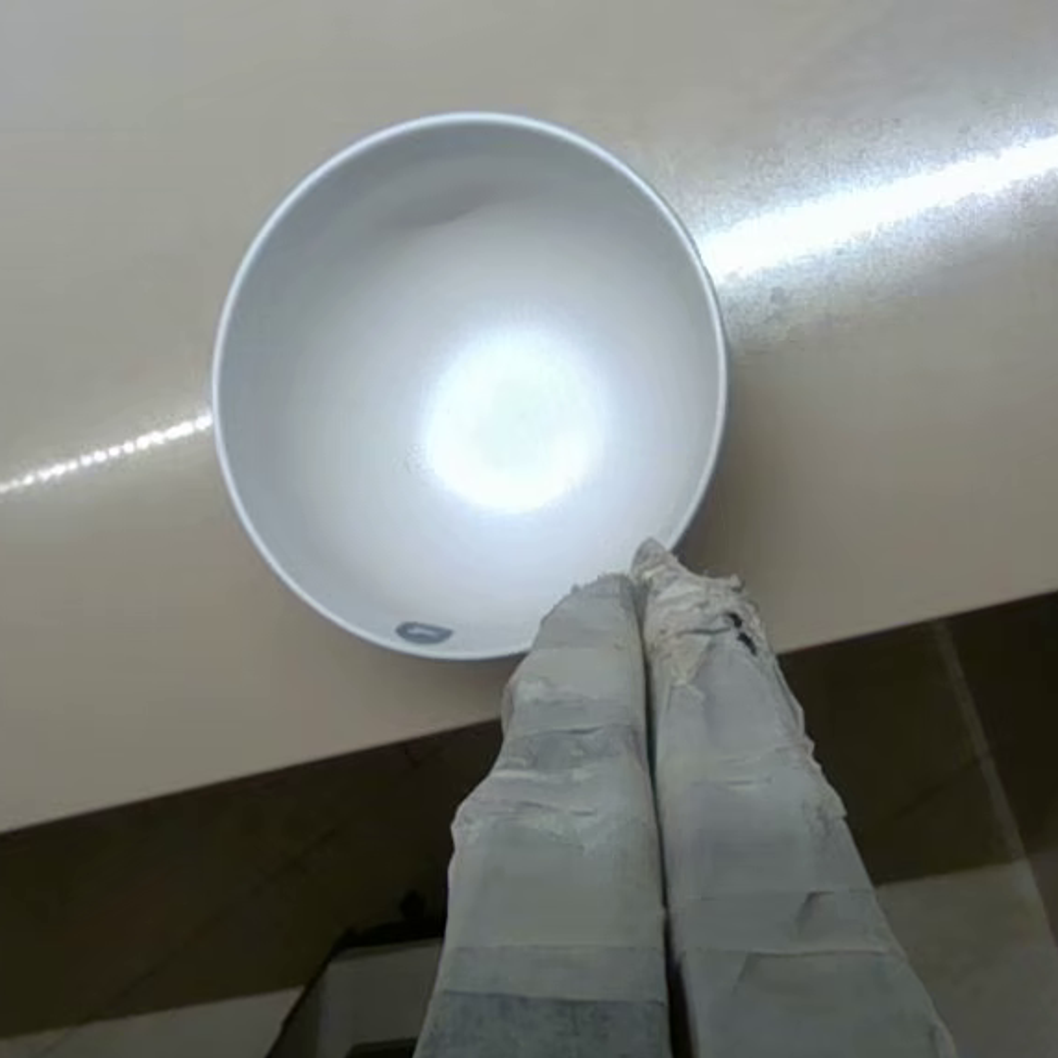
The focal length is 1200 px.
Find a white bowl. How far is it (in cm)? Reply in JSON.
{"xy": [468, 376], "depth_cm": 29.5}
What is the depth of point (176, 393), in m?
0.330
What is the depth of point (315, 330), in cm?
27.8
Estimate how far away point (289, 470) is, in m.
0.277
